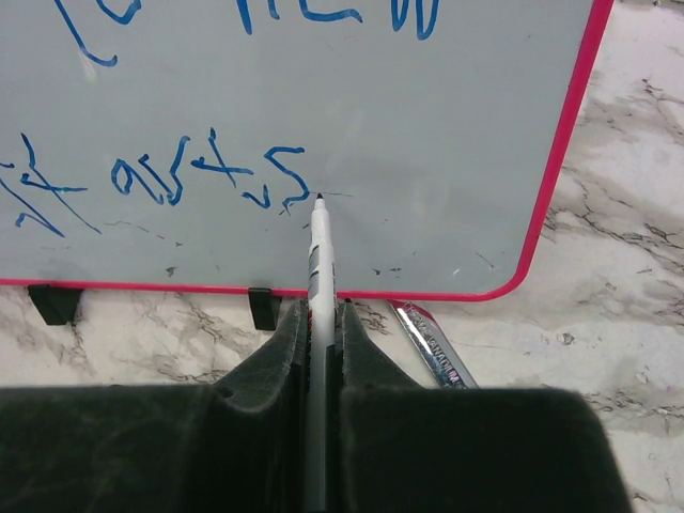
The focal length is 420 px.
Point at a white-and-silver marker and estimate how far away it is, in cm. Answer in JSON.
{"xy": [419, 323], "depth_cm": 24.9}
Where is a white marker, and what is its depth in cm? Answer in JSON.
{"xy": [322, 259], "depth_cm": 15.7}
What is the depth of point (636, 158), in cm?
27.8
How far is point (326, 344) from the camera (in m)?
0.12
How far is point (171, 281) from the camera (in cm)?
25.3
